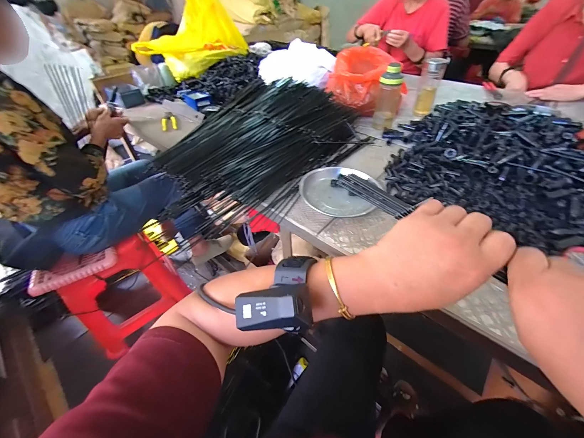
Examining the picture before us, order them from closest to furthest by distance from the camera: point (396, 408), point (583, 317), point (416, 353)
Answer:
point (583, 317) → point (396, 408) → point (416, 353)

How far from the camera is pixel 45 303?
1287 mm

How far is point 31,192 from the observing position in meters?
0.713

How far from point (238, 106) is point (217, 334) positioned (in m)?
0.763

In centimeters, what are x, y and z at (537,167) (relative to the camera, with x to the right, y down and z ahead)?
(55.4, -11.6, 55.8)

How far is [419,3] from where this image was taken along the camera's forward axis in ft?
4.954

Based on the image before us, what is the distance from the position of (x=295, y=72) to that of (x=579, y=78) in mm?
1359

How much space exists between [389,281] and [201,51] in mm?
1391

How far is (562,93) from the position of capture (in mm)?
1052

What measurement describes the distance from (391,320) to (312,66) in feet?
3.764

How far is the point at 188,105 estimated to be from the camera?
1.052 m

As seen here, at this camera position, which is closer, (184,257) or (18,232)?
(18,232)

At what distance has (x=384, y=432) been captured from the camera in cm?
70.1

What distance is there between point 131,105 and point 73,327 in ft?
3.686

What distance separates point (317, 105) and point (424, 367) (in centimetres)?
107.6

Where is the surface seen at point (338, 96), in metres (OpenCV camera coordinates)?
(0.174, -0.460, 0.929)

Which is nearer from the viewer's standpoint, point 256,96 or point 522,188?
point 522,188

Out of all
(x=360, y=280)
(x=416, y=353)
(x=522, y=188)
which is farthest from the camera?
(x=416, y=353)

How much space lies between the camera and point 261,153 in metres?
0.663

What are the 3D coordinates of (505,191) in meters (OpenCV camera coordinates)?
(0.471, -0.061, 0.546)

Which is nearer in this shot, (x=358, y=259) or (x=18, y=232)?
(x=358, y=259)

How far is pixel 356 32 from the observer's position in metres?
1.588

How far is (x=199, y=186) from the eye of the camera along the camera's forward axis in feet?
1.872
